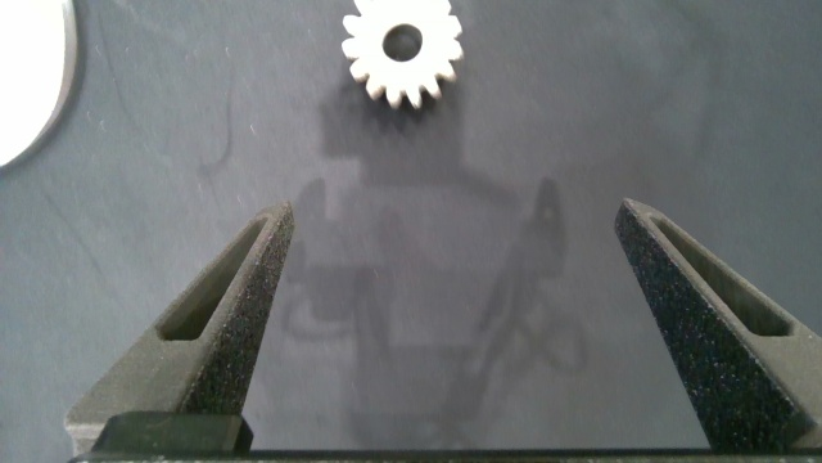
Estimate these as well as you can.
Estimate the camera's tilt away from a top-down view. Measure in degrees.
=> roughly 17°
